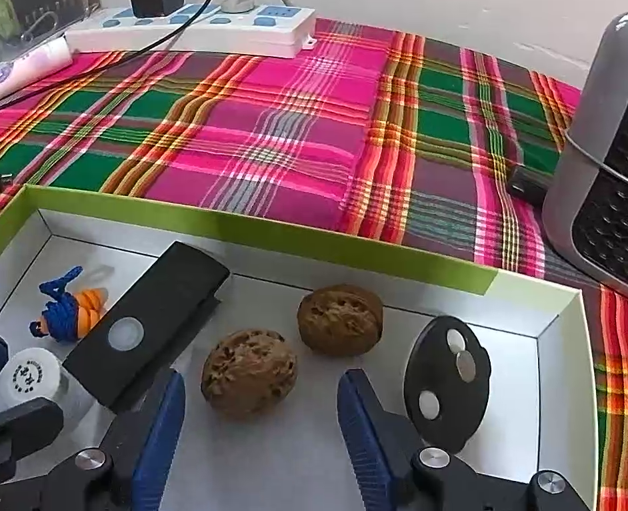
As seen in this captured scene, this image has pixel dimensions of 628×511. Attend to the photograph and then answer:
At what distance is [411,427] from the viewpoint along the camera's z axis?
0.092m

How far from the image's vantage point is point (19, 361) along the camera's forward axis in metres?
0.115

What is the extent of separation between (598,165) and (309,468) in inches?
6.46

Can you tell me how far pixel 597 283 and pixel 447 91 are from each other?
187 millimetres

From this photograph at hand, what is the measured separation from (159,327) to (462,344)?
0.337 ft

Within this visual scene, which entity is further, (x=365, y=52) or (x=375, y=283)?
(x=365, y=52)

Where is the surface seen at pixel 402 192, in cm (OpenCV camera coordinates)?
(4.6, -3.3, 20.9)

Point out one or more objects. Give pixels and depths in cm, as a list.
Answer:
- round button (126, 334): 12.4 cm
- small white bottle (34, 377): 11.3 cm
- white power strip (193, 27): 30.7 cm
- black oval key fob (447, 388): 12.3 cm

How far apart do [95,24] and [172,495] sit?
1.404 ft

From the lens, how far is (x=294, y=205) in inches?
7.72

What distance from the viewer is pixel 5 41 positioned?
347 millimetres

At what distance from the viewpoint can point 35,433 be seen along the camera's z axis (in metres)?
0.094

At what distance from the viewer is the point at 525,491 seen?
7.1 cm

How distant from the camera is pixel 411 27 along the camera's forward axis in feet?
1.380

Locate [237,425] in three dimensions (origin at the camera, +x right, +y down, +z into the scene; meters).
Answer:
(-0.025, 0.058, 0.129)

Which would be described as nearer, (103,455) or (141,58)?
(103,455)

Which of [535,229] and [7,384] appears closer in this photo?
[7,384]

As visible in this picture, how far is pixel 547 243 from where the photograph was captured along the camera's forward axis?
0.191 m
